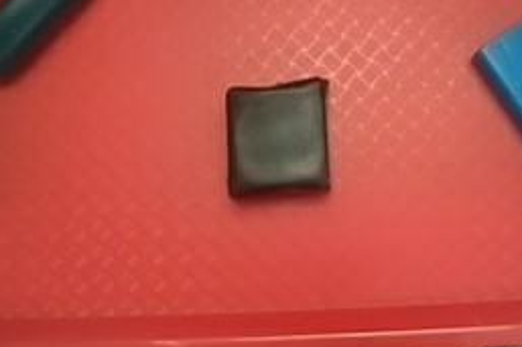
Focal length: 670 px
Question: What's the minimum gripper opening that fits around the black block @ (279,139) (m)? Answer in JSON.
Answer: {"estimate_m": 0.041}

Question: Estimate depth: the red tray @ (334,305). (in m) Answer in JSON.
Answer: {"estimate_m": 0.285}

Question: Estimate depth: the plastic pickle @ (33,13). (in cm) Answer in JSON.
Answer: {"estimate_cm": 27.6}

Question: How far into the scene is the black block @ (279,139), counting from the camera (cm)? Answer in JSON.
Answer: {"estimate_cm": 27.7}

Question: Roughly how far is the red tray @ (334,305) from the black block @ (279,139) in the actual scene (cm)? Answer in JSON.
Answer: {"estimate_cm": 7.4}

